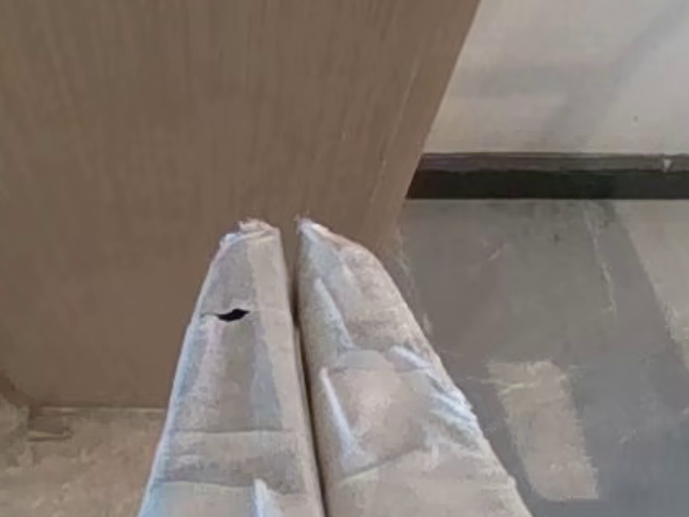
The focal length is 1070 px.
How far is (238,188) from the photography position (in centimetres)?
36.8

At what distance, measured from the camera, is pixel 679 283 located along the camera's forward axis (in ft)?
2.487

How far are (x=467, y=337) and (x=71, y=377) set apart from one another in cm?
26.7

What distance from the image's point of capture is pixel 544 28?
0.586m

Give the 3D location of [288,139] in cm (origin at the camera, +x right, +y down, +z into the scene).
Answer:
(-1.8, -3.7, 33.6)

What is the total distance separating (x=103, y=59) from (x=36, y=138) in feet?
0.179

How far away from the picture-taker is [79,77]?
296 mm

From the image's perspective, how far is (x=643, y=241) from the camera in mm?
767

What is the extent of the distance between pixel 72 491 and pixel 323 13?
0.465 meters

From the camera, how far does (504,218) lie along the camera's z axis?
760 mm

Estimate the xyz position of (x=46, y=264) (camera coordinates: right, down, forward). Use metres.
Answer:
(-0.124, 0.002, 0.432)

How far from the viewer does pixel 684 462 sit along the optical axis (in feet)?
2.336

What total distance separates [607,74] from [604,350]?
193mm

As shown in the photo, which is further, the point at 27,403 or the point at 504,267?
the point at 504,267

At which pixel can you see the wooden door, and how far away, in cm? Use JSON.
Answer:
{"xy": [63, 7], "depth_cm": 26.3}

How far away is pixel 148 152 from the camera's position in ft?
1.120
